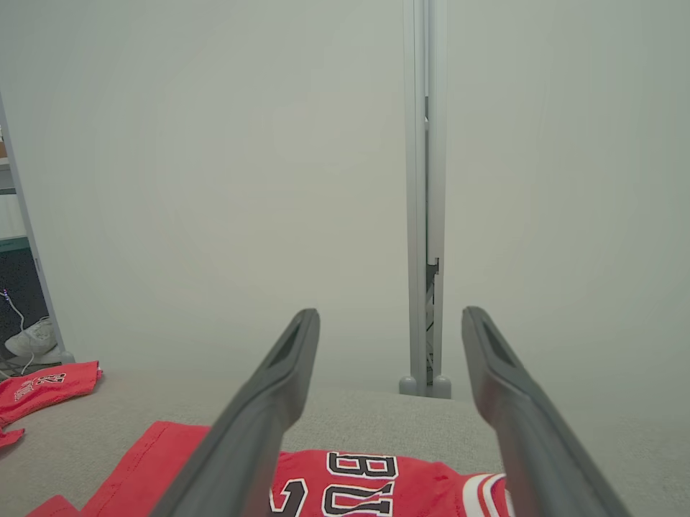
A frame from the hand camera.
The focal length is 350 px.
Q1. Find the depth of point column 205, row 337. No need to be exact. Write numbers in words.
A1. eighty-seven centimetres

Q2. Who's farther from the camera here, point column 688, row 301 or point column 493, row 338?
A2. point column 688, row 301

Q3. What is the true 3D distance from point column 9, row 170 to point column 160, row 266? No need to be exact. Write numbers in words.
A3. fifty-four centimetres

